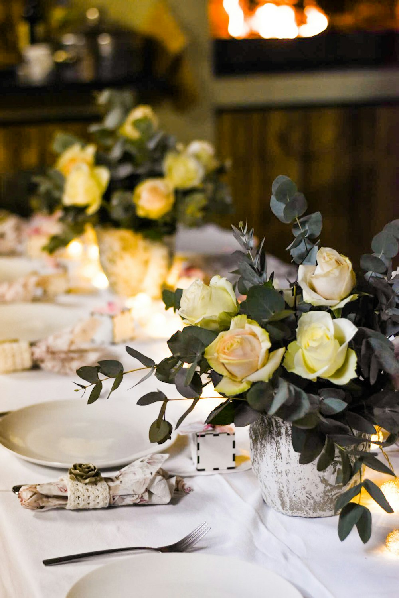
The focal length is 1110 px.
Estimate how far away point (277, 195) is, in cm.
115.3
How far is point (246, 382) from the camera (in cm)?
110.8
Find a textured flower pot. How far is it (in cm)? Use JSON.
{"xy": [290, 473], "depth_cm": 117.8}
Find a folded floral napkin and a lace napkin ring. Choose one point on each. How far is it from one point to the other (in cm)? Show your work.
Folded floral napkin: at (106, 488), depth ~ 121.5 cm
Lace napkin ring: at (87, 494), depth ~ 120.9 cm
Difference in the image plane ~ 2.1 cm
Depth difference = 121.5 - 120.9 = 0.6 cm
Straight-line distance = sqrt(difference in the image plane**2 + depth difference**2) = sqrt(2.1**2 + 0.6**2) = 2.2 cm
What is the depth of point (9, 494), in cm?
124.9
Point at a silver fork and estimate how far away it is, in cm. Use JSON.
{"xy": [161, 549], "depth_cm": 113.3}
